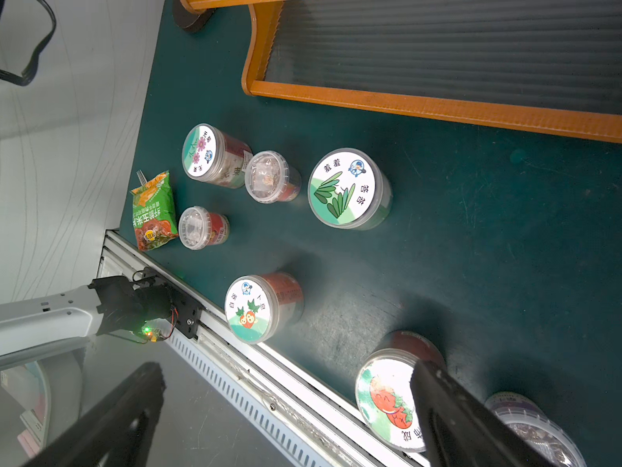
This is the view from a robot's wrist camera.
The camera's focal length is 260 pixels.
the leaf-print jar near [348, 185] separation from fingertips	0.231 m.
